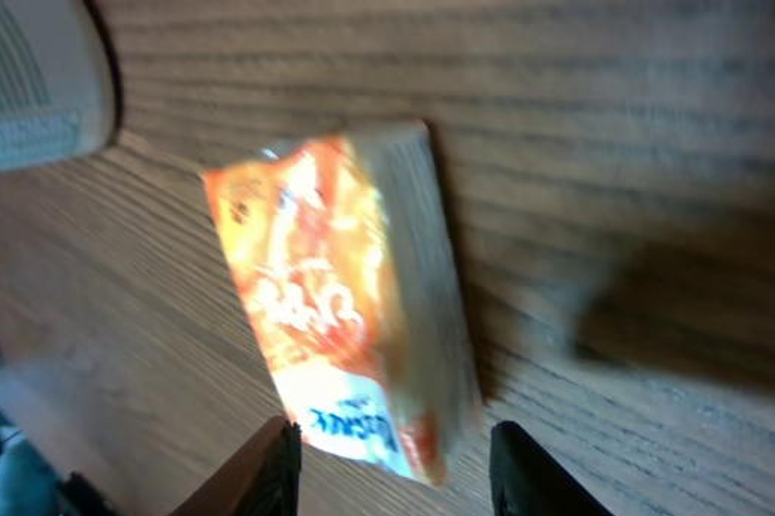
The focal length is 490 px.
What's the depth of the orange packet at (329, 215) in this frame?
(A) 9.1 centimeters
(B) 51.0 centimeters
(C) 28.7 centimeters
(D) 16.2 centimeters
A
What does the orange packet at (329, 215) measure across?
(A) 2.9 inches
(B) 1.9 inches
B
